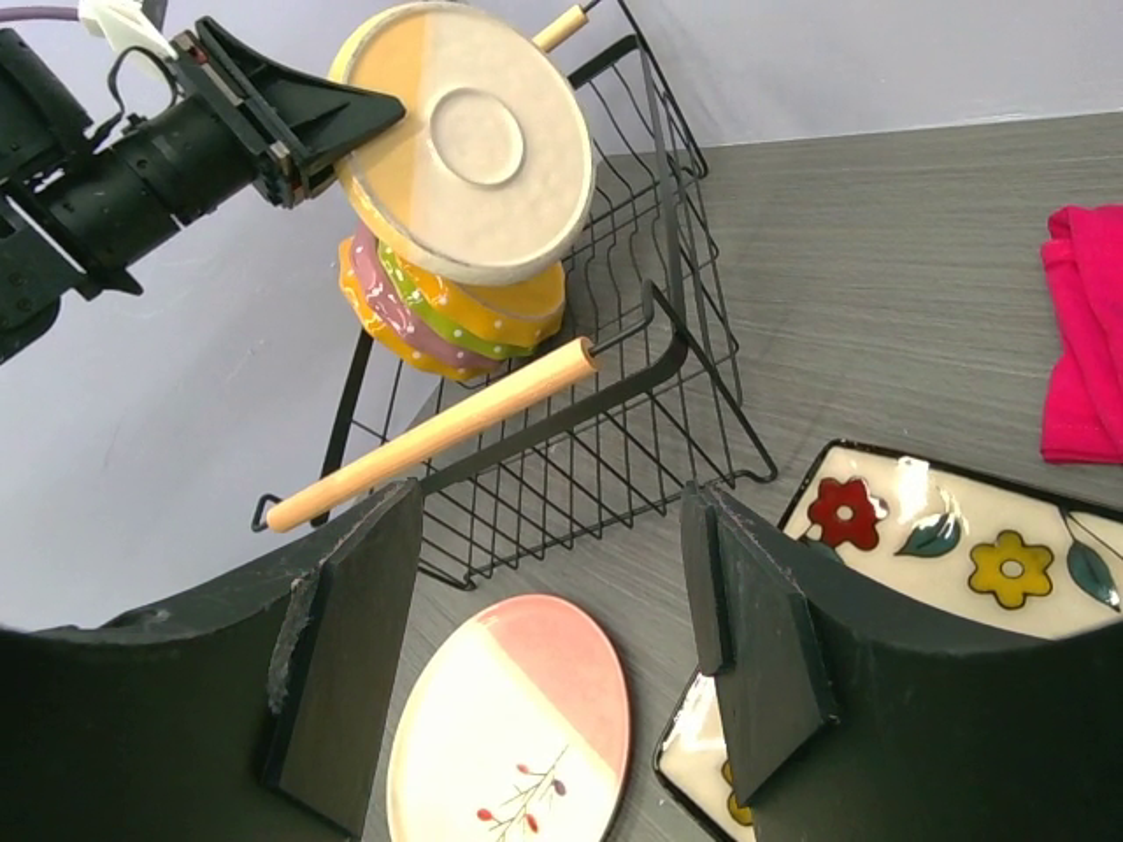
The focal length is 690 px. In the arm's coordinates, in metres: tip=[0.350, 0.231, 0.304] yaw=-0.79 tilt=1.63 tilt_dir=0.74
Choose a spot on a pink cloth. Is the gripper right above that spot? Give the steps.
Pink cloth: at (1081, 430)
Where the gripper would land: (910, 806)
Error right in the image: about 0.141 m
Error up in the image: about 0.149 m
Image right, in the arm's axes = (cos(yaw), sin(yaw)) = (cos(-0.79), sin(-0.79)) = (0.704, -0.710)
Image up, in the arm's axes = (-sin(yaw), cos(yaw)) = (0.710, 0.704)
Move = error right * image right + error up * image up = 0.141 * (0.704, -0.710) + 0.149 * (0.710, 0.704) = (0.205, 0.005) m
New position = tip + move = (0.350, 0.231) + (0.205, 0.005) = (0.555, 0.236) m
Distance to move = sqrt(0.205^2 + 0.005^2) = 0.205 m
Lined up (within 0.02 m)? 0.205 >= 0.02, so no
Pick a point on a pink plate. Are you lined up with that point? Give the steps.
Pink plate: at (509, 753)
Where the gripper would land: (910, 806)
Error right in the image: about -0.239 m
Error up in the image: about 0.067 m
Image right, in the arm's axes = (cos(yaw), sin(yaw)) = (cos(-0.79), sin(-0.79)) = (0.704, -0.710)
Image up, in the arm's axes = (-sin(yaw), cos(yaw)) = (0.710, 0.704)
Move = error right * image right + error up * image up = -0.239 * (0.704, -0.710) + 0.067 * (0.710, 0.704) = (-0.121, 0.217) m
New position = tip + move = (0.350, 0.231) + (-0.121, 0.217) = (0.229, 0.448) m
Distance to move = sqrt((-0.121)^2 + 0.217^2) = 0.248 m
Lined up (within 0.02 m)? 0.248 >= 0.02, so no
